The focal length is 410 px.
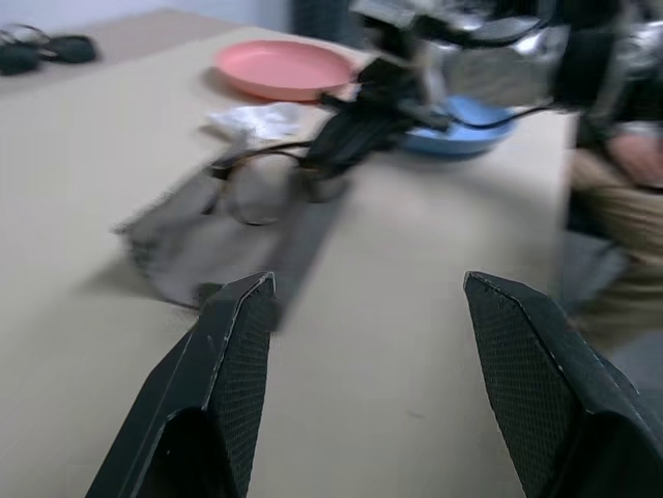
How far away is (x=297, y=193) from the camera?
0.311m

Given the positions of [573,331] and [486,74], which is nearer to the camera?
[573,331]

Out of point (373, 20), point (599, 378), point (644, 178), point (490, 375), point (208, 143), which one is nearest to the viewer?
point (599, 378)

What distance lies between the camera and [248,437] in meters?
0.073

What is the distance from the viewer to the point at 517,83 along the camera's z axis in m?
0.295

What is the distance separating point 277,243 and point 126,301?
4.02 inches

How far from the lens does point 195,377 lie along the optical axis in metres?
0.063

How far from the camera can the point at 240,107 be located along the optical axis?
47.5 centimetres

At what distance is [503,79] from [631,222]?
0.779 m

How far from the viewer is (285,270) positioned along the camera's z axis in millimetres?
279

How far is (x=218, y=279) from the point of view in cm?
26.4

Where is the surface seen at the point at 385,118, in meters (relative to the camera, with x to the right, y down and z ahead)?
(0.039, -0.092, 0.290)

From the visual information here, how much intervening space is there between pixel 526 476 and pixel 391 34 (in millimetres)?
247

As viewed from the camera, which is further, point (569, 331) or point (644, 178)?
point (644, 178)

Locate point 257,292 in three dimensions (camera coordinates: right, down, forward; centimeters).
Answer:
(-1.6, 0.9, 9.0)

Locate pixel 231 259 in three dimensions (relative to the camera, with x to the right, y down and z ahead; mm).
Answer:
(-66, 7, 273)

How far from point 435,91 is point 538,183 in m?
0.192

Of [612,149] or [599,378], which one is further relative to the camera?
[612,149]

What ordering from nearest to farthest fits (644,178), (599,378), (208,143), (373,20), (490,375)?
(599,378) → (490,375) → (373,20) → (208,143) → (644,178)

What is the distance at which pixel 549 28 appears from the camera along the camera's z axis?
280 millimetres

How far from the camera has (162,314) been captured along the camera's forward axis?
0.242 metres

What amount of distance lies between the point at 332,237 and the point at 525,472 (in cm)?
24.9

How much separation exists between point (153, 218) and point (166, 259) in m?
0.027
